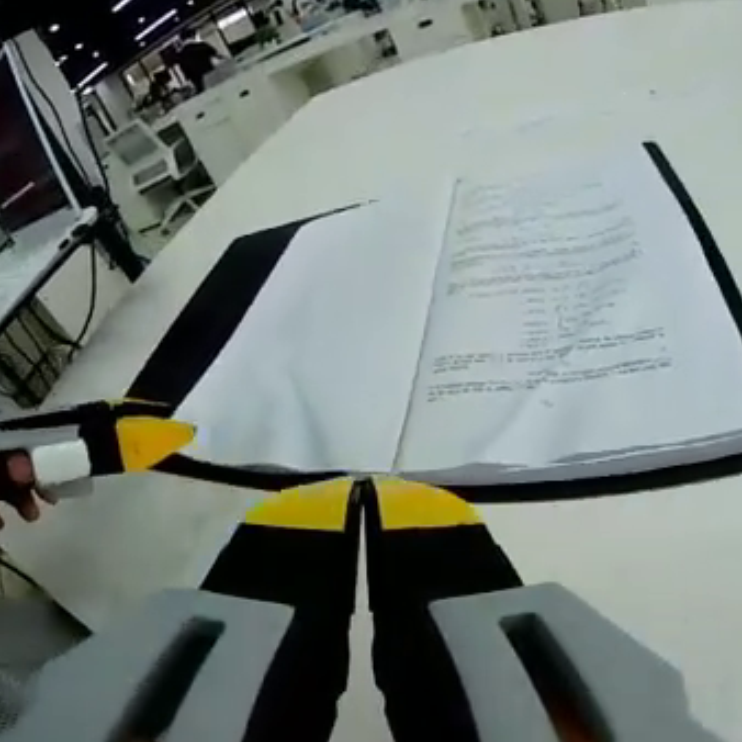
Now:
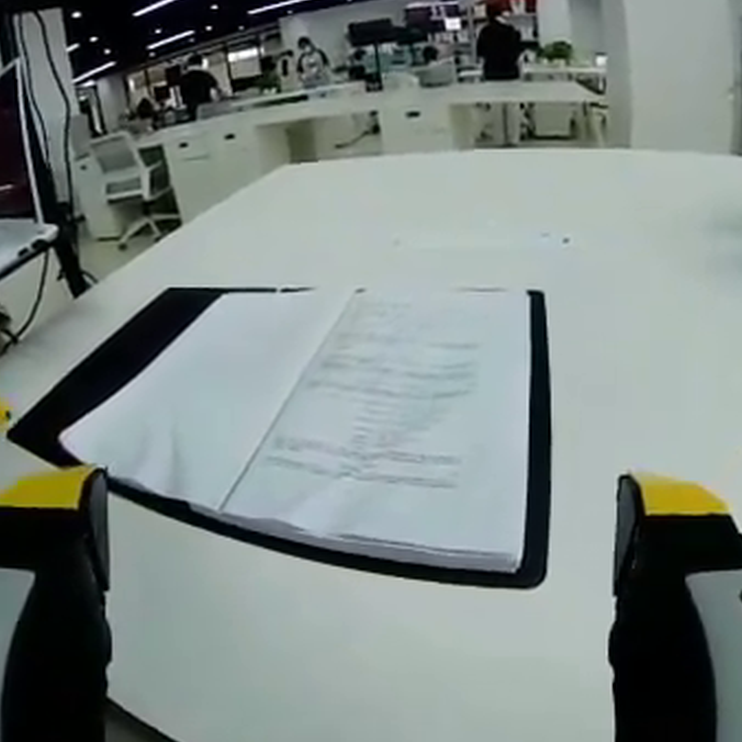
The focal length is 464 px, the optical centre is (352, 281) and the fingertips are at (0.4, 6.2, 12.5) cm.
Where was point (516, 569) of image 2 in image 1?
out of view
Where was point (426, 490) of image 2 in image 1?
[641, 375]
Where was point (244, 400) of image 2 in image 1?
[374, 328]
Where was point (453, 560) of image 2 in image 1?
[705, 451]
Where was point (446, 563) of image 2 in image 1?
[698, 456]
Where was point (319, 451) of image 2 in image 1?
[494, 362]
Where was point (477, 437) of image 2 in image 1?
[669, 301]
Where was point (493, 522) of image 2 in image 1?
[731, 392]
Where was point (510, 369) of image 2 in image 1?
[667, 220]
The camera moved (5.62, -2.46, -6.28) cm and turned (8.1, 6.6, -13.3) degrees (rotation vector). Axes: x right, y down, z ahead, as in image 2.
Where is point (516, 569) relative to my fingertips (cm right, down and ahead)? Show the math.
Same point in image 1: out of view, so can't triangulate
Depth ~ 20.3 cm
Right of the camera ~ 8.8 cm
Down from the camera ~ 15.5 cm
Offset = (right, down, depth) - fingertips = (8.8, 15.5, 20.3) - (0.4, 6.2, 12.5) = (8.4, 9.3, 7.8) cm
Between the fingers? no
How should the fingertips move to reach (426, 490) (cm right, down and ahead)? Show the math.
Same point in image 1: (641, 375)
Lens distortion: too large to triangulate
Depth ~ 25.3 cm
Right of the camera ~ 4.4 cm
Down from the camera ~ 12.4 cm
Offset = (right, down, depth) - fingertips = (4.4, 12.4, 25.3) - (0.4, 6.2, 12.5) = (4.0, 6.2, 12.8) cm
Between the fingers? no
